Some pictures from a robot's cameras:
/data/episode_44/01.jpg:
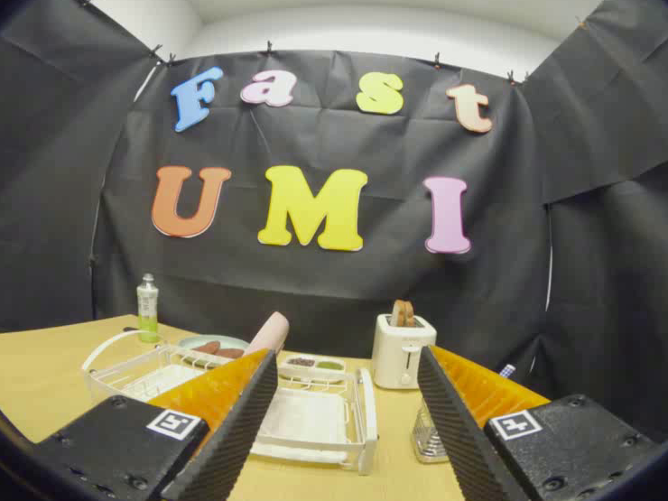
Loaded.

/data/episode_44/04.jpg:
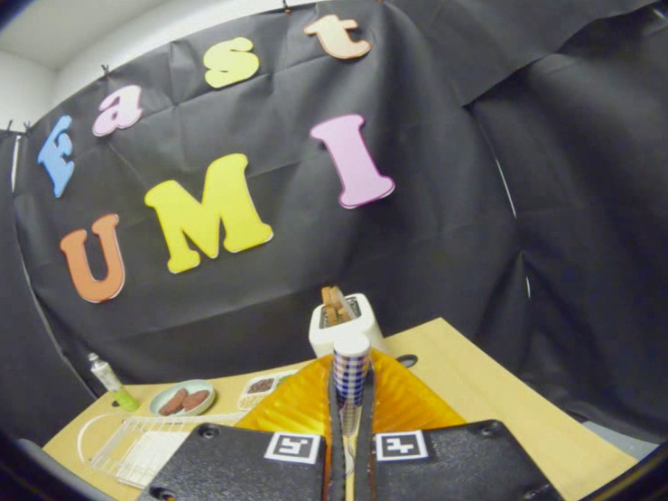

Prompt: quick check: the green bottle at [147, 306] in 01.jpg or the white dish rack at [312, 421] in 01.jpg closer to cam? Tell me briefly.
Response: The white dish rack, I think.

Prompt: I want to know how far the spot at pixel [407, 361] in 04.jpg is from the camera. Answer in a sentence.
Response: That's 52.6 centimetres.

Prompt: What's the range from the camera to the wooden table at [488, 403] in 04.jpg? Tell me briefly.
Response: 31.1 centimetres.

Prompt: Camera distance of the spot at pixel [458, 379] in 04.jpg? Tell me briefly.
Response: Maybe 40.2 centimetres.

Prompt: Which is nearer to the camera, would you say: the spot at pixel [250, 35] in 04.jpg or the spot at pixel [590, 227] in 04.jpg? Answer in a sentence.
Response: That would be the spot at pixel [590, 227] in 04.jpg.

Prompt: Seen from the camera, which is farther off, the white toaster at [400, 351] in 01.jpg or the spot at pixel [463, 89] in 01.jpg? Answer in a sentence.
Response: That's the spot at pixel [463, 89] in 01.jpg.

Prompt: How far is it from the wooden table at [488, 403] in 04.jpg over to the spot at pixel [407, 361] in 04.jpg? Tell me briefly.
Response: About 22.6 centimetres, straight-line.

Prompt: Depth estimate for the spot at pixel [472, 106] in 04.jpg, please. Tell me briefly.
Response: Looks like 71.5 centimetres.

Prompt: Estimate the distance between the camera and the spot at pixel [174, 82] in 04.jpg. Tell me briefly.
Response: Looks like 69.9 centimetres.

